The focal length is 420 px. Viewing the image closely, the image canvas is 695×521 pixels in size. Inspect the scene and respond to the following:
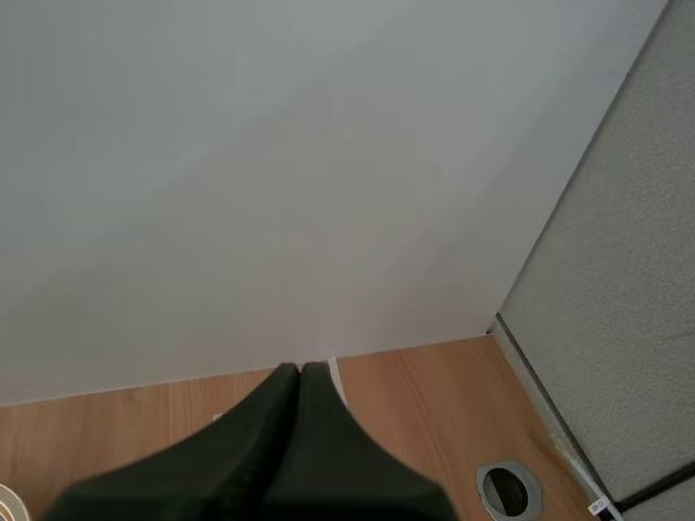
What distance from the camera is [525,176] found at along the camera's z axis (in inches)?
18.13

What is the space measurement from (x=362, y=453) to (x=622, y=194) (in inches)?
18.11

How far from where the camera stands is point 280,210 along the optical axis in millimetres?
414

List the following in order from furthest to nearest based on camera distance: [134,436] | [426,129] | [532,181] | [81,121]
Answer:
[134,436], [532,181], [426,129], [81,121]

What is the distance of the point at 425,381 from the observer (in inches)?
24.08

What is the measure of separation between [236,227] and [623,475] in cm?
50.1

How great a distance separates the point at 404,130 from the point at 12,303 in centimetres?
42.0

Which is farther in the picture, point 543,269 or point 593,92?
point 543,269

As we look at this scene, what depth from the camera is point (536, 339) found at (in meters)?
0.581

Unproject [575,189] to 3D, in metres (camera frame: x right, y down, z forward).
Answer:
(0.258, -0.087, 0.479)

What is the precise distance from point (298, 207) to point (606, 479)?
473mm

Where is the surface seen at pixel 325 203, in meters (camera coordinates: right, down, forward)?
(-0.025, -0.061, 0.421)

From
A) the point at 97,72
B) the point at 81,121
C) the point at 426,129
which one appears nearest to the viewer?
the point at 97,72

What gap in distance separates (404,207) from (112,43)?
0.951 ft

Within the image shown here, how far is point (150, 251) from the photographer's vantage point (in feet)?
1.350

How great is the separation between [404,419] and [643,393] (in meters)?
0.278

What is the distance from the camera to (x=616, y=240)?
17.18 inches

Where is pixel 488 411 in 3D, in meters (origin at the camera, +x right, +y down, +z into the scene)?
(0.193, 0.206, 0.585)

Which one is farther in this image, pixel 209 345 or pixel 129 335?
pixel 209 345

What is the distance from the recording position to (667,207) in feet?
1.243

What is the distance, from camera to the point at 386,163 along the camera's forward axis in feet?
1.327

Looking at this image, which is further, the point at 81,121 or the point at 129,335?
the point at 129,335

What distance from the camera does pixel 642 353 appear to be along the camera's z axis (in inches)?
16.66
